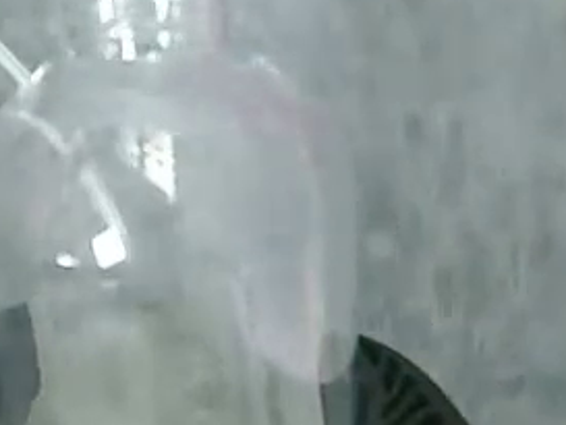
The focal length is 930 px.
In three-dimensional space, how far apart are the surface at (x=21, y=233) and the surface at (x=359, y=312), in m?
Somewhere around 0.079 m.
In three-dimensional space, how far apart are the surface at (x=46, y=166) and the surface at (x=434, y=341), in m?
Somewhere around 0.099 m.
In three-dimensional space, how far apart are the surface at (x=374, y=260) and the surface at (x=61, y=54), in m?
Somewhere around 0.083 m.
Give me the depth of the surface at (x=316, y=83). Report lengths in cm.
The depth is 19.6 cm.
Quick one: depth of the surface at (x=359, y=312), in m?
It's about 0.219 m away.
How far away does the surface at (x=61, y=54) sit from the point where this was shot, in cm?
Around 18.7 cm.
